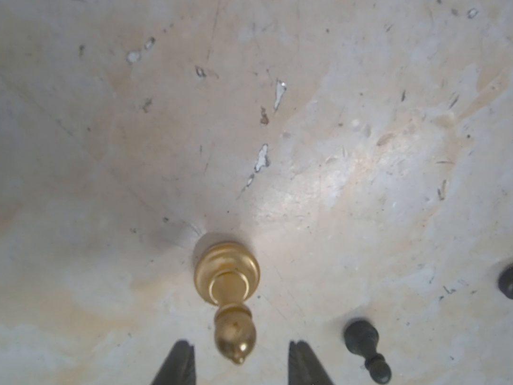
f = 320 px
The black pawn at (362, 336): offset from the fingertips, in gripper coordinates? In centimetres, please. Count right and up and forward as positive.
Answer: (+5.7, -3.5, +3.0)
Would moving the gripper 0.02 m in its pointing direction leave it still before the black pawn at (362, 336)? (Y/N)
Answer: Y.
